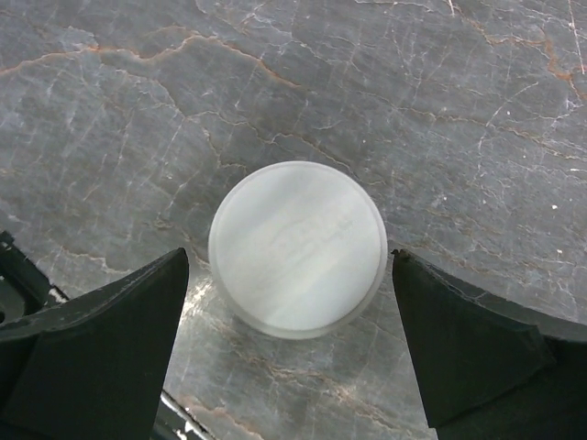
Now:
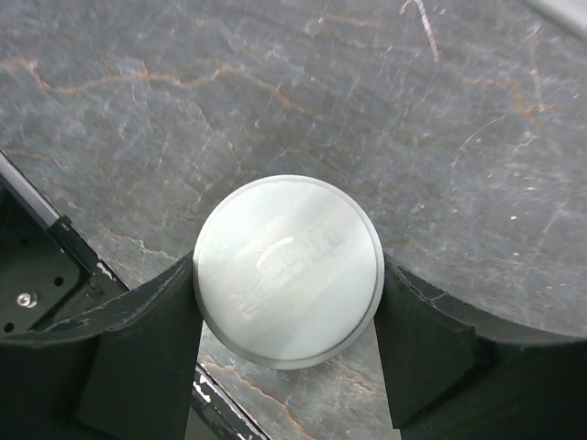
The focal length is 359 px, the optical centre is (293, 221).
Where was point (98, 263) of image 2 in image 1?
[50, 290]
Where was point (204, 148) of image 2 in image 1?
[174, 138]
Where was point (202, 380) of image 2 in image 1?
[187, 428]
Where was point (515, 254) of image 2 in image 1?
[559, 251]
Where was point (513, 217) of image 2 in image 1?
[554, 206]
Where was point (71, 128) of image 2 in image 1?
[7, 121]
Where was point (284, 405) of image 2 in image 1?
out of view
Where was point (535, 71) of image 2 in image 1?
[572, 23]
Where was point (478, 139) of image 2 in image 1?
[508, 112]
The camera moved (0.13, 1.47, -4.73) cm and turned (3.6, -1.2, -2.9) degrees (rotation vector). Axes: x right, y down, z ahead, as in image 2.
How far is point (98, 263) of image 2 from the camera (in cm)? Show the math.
Same point in image 1: (50, 290)
Lens distortion: small
With the camera's turn undone = (50, 290) rotated by (-3.6, 1.2, 2.9) degrees = (54, 300)
Parallax in x = 54 - 98 = -44 px
Pixels from centre = 54 - 293 = -239 px
Depth = (focal length * move right - pixels from centre * move ahead) / parallax = (359 * 0.13 - (-239) * (-4.73)) / (-44) = (46.67 - 1130.47) / (-44) = -1083.8 / (-44) = 24.6 cm
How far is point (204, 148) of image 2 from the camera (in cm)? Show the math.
Same point in image 1: (174, 138)
Lens distortion: small
With the camera's turn undone = (174, 138) rotated by (-3.6, 1.2, 2.9) degrees = (187, 156)
Parallax in x = 187 - 204 = -17 px
Pixels from centre = 187 - 293 = -106 px
Depth = (focal length * move right - pixels from centre * move ahead) / parallax = (359 * 0.13 - (-106) * (-4.73)) / (-17) = (46.67 - 501.38) / (-17) = -454.71 / (-17) = 26.7 cm
